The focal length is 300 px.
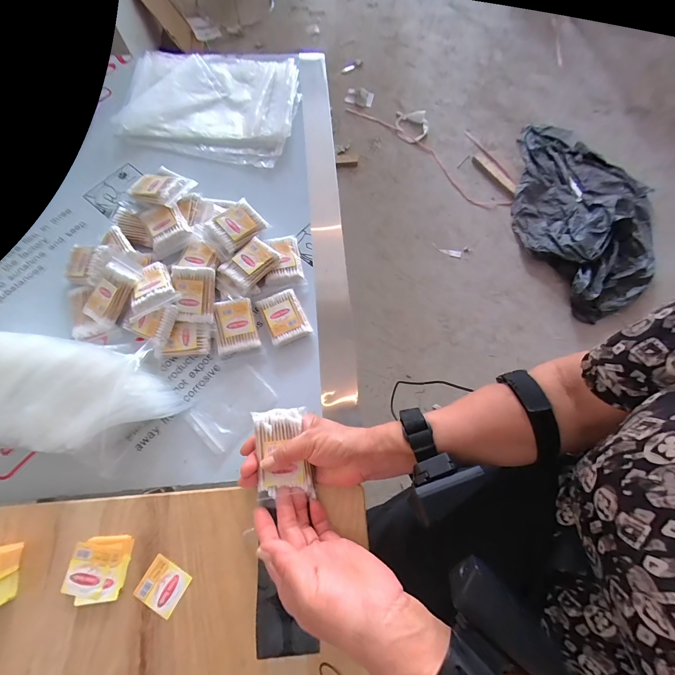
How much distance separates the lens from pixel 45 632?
283 millimetres

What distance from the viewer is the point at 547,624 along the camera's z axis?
266 millimetres

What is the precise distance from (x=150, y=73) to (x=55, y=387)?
0.595 meters

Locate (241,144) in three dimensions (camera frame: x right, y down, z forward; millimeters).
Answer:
(-169, -341, 533)

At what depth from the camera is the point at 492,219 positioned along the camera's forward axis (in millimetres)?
1089

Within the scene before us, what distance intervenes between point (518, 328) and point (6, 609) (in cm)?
114.1

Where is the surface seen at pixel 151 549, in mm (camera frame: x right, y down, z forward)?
(-189, 214, 304)

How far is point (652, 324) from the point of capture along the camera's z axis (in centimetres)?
20.2

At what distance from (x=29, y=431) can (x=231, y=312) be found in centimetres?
24.5

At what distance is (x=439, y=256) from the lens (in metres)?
1.029

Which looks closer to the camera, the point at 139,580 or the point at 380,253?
the point at 139,580

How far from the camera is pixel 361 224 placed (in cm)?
101.8

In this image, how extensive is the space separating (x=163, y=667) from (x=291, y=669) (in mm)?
117

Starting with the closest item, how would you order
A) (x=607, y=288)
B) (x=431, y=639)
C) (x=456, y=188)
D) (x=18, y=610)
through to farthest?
(x=431, y=639)
(x=18, y=610)
(x=607, y=288)
(x=456, y=188)

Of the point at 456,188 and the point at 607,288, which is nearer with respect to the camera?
the point at 607,288

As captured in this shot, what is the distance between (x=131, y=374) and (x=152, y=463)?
0.393ft

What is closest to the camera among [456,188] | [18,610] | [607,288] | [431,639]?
[431,639]

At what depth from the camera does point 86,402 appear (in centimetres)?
33.1

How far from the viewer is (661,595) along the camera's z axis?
5.83 inches

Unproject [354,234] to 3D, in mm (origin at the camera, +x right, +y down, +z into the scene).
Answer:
(57, -342, 1002)

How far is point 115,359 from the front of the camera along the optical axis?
35.2 centimetres

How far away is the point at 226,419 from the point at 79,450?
0.493ft
